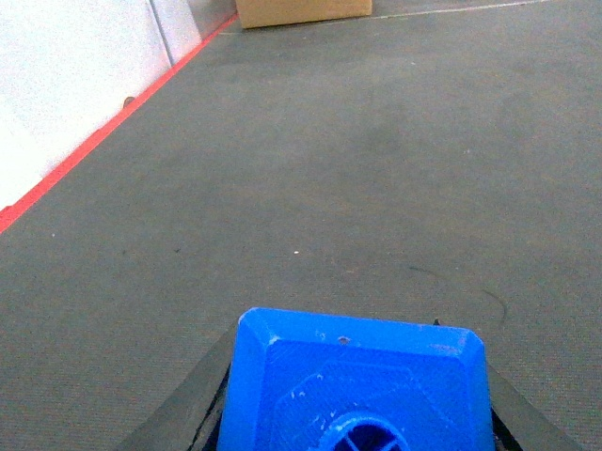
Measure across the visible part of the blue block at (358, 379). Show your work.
Actual size ≈ 4.7 cm
Opposite edges: (229, 379), (487, 379)
Size in the image = 487 - 229 = 258 px
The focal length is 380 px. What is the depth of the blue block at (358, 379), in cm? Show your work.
Depth = focal length · actual size / size in the image = 380 · 4.7 / 258 = 6.9 cm
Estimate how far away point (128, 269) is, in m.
0.435
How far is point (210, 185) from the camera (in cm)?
55.5
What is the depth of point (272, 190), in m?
0.521
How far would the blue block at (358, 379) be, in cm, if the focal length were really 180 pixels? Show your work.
Depth = focal length · actual size / size in the image = 180 · 4.7 / 258 = 3.3 cm
